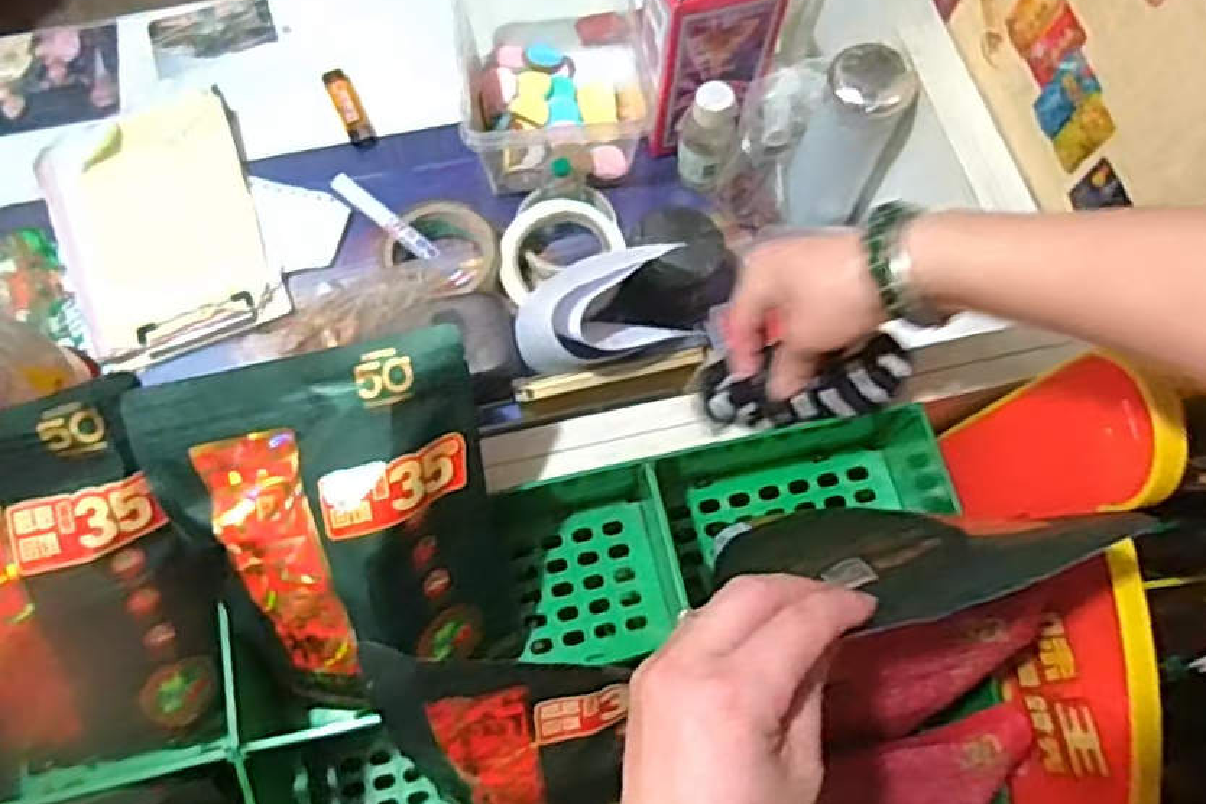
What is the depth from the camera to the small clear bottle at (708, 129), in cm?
74.0
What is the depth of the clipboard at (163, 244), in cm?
77.6
